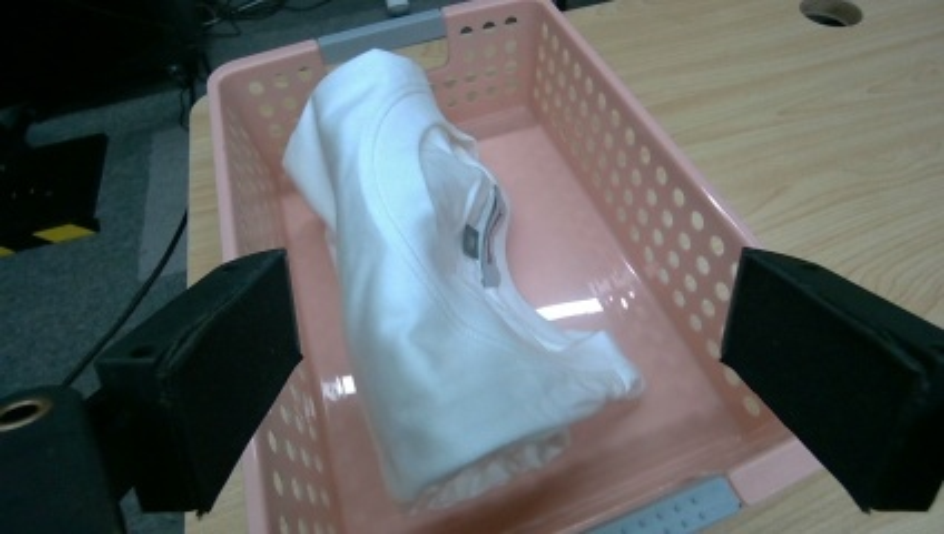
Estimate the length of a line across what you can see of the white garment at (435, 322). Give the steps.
True span ≈ 21.2 cm
Opposite edges: (297, 127), (538, 467)
Span in the image = √((538 − 297)² + (467 − 127)²) = 417 px
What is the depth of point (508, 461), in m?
0.21
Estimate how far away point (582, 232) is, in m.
0.30
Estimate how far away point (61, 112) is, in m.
1.36
